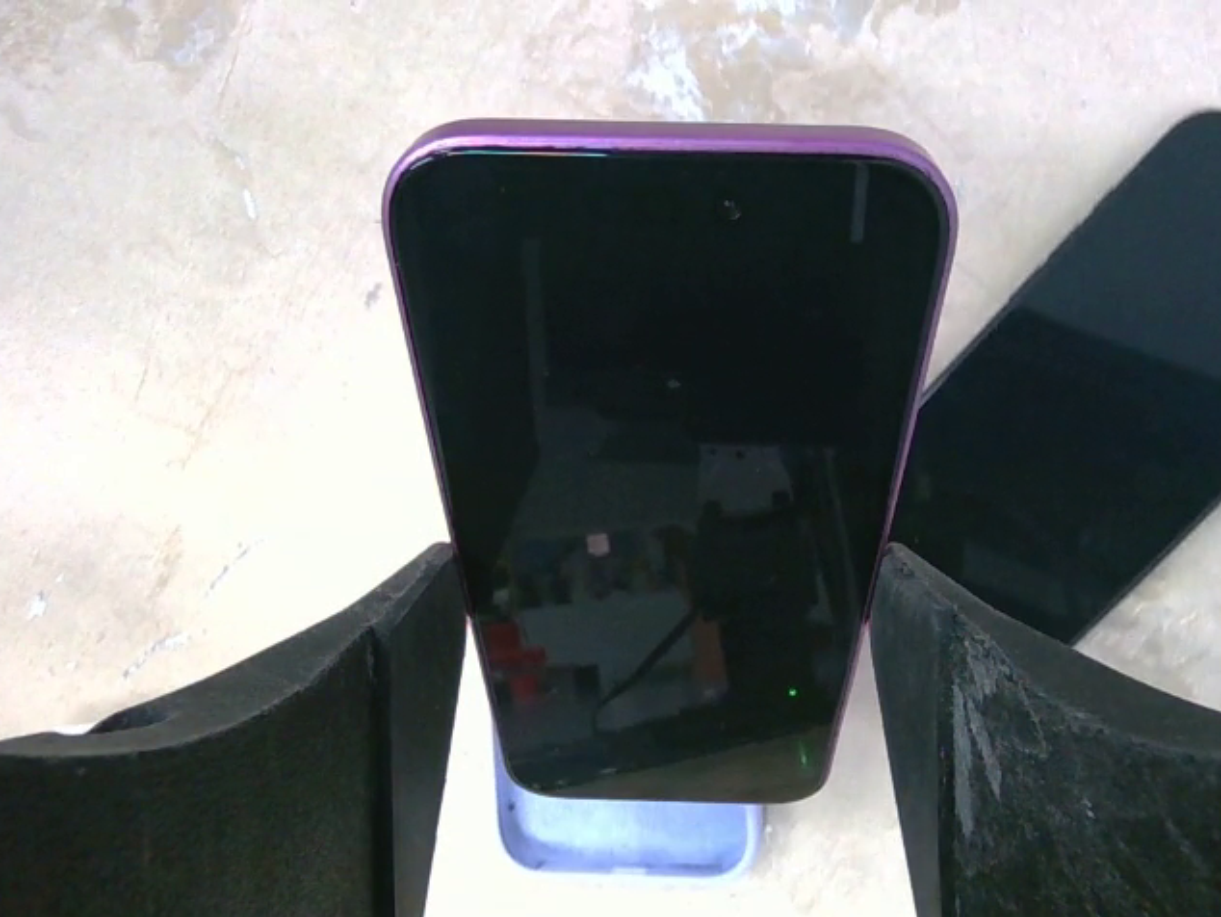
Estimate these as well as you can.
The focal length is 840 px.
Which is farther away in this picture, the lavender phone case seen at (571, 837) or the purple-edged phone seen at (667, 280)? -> The lavender phone case.
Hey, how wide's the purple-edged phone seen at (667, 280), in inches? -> ~2.7in.
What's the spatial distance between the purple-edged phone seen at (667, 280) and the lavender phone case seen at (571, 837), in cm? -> ~18.7cm.
